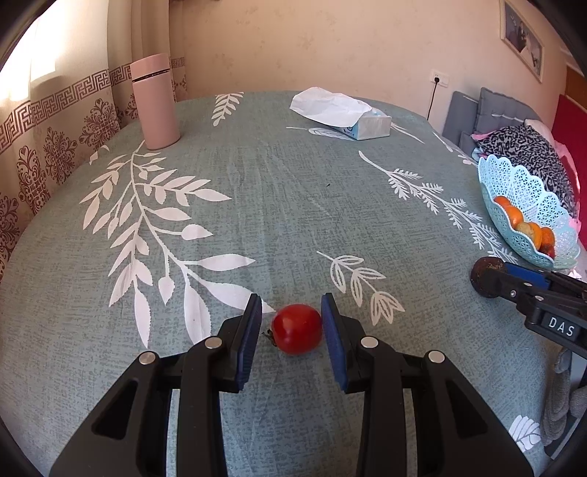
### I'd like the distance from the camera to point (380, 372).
60 millimetres

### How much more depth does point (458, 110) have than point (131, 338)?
950 millimetres

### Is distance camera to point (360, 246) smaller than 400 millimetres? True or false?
true

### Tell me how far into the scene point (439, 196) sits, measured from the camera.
244 millimetres

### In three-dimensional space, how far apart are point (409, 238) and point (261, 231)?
134 millimetres

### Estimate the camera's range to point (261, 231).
186 millimetres

